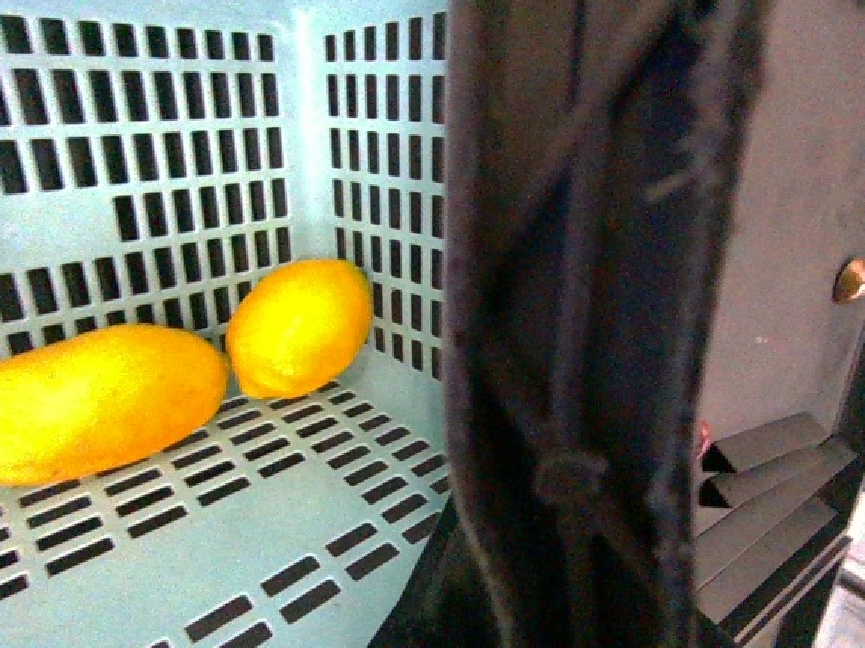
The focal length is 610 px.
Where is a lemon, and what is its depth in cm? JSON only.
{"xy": [298, 325], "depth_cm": 29.0}
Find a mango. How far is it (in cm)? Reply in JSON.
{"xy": [85, 402], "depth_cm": 24.0}
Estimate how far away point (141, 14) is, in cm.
25.3
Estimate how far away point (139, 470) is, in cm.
26.2
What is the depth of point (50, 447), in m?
0.237
